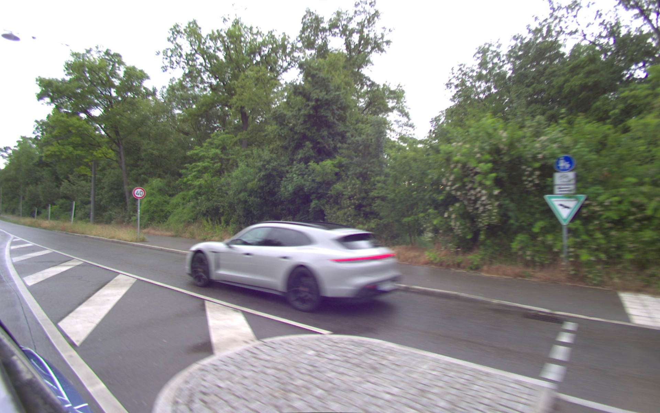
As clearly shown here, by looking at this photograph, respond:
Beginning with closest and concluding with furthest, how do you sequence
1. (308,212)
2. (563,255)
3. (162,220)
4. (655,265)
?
(655,265) → (563,255) → (308,212) → (162,220)

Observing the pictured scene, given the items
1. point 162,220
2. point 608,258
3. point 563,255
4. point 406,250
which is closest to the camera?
point 406,250

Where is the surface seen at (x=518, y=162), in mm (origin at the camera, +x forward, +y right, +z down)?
(9402, 5299, -1134)

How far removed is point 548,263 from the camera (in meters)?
9.19

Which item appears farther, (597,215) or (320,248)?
(597,215)

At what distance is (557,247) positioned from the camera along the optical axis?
9.00m

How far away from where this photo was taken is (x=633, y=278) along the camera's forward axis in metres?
7.81

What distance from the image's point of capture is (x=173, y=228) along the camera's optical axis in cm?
2601

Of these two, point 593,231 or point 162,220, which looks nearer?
point 593,231

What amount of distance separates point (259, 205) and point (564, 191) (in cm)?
1493

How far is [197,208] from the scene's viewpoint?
81.0ft

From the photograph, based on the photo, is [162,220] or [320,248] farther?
[162,220]

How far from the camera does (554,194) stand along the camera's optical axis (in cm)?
866

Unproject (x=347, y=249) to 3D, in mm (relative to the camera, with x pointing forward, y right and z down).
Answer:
(5263, 350, 661)

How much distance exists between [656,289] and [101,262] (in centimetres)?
1438

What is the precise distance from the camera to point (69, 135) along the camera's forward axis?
1458 inches

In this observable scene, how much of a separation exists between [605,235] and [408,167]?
6.02 meters

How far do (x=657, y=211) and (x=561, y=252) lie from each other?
85.9 inches

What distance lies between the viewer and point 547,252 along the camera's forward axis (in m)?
9.01

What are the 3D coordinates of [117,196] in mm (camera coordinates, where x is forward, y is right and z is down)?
(40049, -24258, -963)

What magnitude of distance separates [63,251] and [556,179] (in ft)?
56.8

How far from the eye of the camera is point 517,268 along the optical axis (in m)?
9.16

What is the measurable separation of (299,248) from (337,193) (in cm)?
1082
